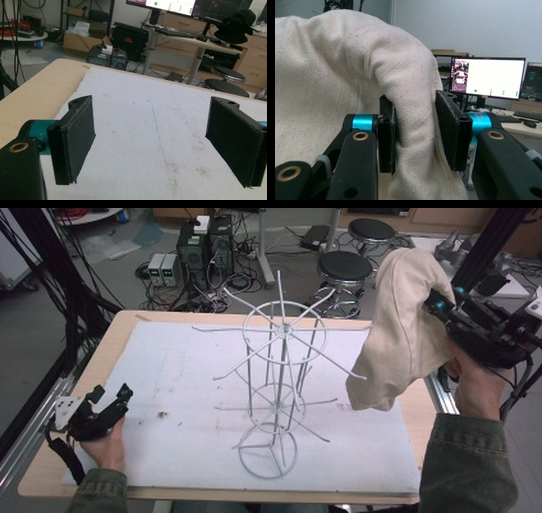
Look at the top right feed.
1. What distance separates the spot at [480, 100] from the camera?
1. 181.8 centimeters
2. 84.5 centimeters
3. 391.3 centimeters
1
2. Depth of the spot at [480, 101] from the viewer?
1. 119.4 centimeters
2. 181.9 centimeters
2
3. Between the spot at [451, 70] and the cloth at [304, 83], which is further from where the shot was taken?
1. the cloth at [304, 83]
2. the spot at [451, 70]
2
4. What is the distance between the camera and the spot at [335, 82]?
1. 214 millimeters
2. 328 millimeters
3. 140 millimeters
3
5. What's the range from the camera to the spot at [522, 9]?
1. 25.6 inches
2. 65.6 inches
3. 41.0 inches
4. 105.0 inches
4
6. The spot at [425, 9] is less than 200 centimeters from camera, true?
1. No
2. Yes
1
